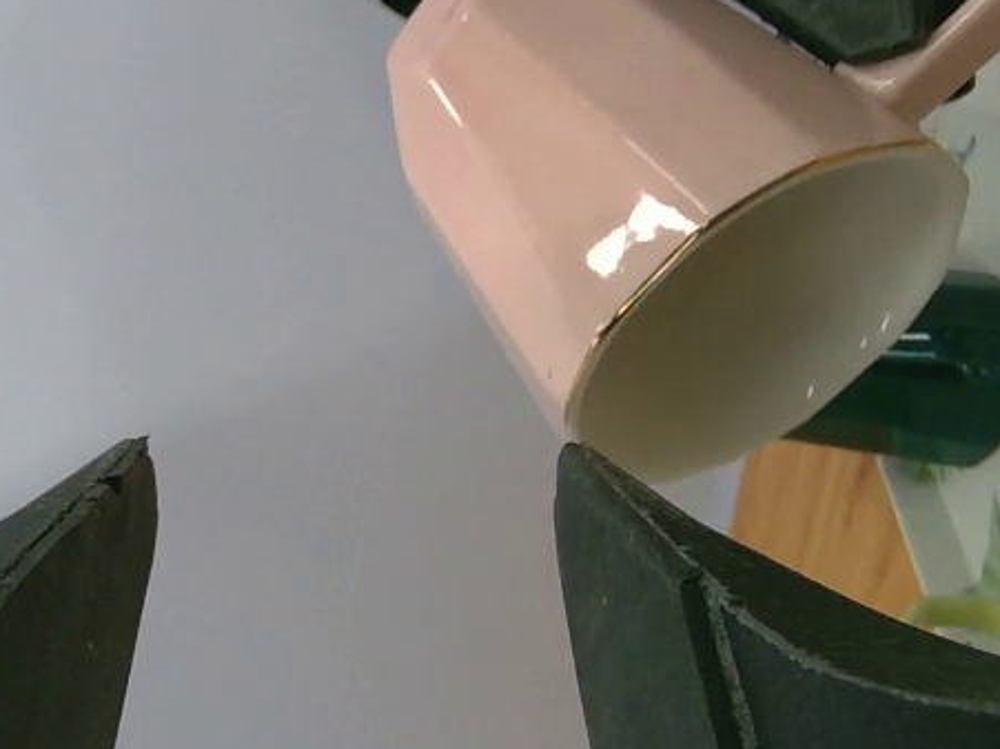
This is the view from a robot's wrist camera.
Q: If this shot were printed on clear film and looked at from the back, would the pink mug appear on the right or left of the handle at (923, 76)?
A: Right
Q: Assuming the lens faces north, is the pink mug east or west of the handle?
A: West
